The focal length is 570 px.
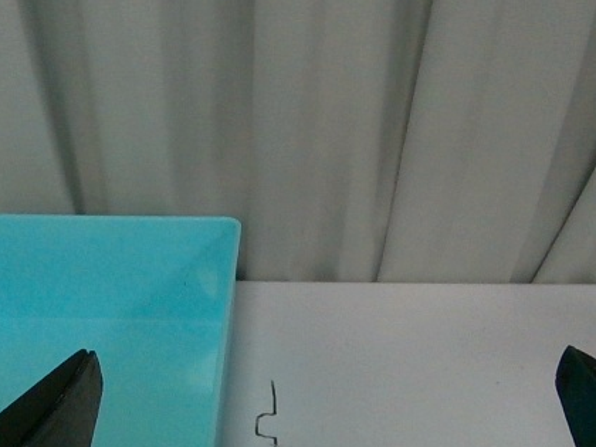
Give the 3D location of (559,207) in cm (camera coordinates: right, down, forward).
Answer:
(23.8, -1.4, 52.8)

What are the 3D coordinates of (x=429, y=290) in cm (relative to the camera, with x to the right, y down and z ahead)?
(12.7, 6.5, 55.5)

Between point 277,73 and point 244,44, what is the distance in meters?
0.03

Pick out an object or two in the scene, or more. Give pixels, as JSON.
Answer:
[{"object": "turquoise bin", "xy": [30, 271]}]

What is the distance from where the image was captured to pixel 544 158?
0.48 meters

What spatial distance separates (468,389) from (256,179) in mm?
242

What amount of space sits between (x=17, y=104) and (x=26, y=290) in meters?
0.15

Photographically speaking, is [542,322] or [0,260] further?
[542,322]

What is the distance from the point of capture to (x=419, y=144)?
1.542ft

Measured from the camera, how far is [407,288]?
55.6cm

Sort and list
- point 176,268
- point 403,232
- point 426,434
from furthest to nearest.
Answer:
point 403,232, point 176,268, point 426,434

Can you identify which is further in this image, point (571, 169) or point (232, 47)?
point (571, 169)

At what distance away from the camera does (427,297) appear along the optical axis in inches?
21.50

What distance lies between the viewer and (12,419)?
2.99 inches

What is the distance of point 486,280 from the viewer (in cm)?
56.6

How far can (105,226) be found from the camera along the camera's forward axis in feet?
1.45

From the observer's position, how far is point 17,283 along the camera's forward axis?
463 millimetres

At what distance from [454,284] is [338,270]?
0.12 meters
